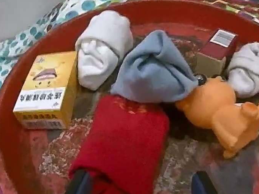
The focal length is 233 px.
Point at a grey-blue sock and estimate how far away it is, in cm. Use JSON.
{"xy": [153, 75], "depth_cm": 15.4}
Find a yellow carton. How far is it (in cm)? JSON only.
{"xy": [48, 89], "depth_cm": 20.6}
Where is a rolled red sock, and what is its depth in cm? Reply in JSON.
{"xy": [123, 147], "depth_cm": 14.4}
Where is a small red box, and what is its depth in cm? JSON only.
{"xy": [216, 51], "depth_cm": 22.8}
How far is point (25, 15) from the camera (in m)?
0.550
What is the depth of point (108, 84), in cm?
24.7
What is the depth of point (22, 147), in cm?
19.8
